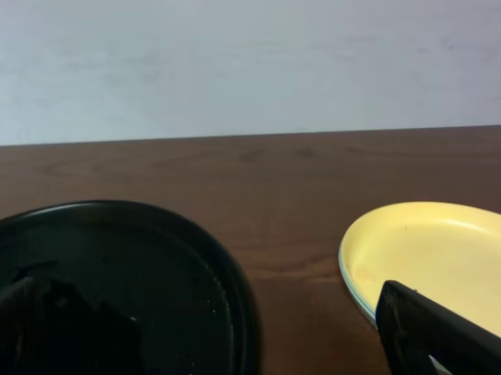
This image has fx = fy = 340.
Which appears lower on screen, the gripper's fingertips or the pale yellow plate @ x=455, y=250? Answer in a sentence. In the picture, the gripper's fingertips appear lower than the pale yellow plate @ x=455, y=250.
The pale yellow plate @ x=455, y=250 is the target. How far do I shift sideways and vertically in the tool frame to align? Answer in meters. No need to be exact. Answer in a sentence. To line the gripper up with the pale yellow plate @ x=455, y=250 in its own frame, it should move 0.24 m right and 0.12 m down.
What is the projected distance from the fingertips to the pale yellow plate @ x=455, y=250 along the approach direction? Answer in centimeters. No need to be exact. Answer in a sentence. Along where the gripper points, the separation between its tips and the pale yellow plate @ x=455, y=250 is 19 cm.
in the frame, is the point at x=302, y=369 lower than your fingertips Yes.
